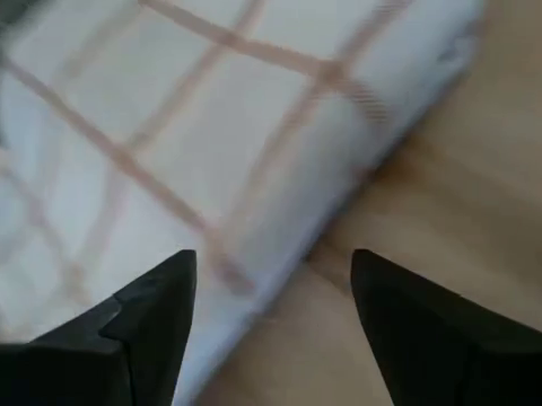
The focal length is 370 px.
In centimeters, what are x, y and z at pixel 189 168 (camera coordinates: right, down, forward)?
(-3.3, -1.4, 14.7)

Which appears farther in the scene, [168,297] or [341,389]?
[341,389]

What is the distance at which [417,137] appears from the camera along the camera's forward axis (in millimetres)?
135

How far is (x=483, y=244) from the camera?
11.8cm

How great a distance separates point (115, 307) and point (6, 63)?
8.13 inches

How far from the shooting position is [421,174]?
131 millimetres

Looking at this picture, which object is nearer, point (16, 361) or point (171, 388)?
point (16, 361)

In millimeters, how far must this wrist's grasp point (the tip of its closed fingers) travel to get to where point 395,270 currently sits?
34

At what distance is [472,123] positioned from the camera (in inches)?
4.98

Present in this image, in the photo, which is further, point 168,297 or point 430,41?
point 430,41

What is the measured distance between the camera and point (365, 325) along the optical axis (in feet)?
0.324

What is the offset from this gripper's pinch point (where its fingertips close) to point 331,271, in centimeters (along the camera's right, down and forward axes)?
(1.9, 0.7, 2.9)

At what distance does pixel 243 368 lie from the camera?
148mm

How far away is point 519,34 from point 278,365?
143 mm

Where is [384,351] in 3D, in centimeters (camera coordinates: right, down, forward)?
(2.7, 3.5, 8.9)

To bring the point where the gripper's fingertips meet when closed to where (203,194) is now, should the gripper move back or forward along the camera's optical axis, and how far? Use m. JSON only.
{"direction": "forward", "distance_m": 0.030}

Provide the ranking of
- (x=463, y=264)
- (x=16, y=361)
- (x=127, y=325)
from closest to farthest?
1. (x=16, y=361)
2. (x=127, y=325)
3. (x=463, y=264)

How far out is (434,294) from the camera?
0.250 ft

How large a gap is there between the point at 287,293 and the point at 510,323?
8.8cm

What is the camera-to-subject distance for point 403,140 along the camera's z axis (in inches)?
5.41

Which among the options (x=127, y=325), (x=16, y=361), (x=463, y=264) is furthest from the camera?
(x=463, y=264)

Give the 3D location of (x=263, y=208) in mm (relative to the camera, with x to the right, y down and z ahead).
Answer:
(-3, 2, 132)

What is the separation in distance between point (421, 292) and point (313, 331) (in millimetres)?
68

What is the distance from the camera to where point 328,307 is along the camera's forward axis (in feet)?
0.448

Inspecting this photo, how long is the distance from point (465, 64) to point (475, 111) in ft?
0.060

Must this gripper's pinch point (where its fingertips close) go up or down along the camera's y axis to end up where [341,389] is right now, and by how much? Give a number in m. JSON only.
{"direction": "down", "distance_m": 0.046}

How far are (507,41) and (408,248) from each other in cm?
7.7
